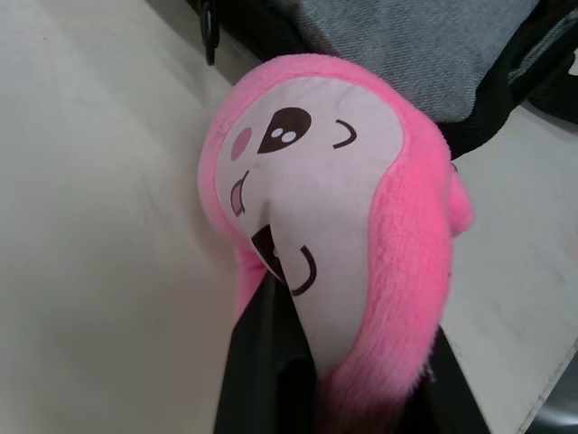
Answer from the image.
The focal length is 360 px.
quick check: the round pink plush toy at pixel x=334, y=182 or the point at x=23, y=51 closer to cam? round pink plush toy at pixel x=334, y=182
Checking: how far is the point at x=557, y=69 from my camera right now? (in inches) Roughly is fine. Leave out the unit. 7
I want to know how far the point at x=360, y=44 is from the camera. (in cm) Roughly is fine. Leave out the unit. 12
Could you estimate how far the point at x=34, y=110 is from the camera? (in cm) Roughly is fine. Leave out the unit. 12
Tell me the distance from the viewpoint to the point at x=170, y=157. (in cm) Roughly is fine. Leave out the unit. 13
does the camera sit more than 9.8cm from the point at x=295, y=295 no
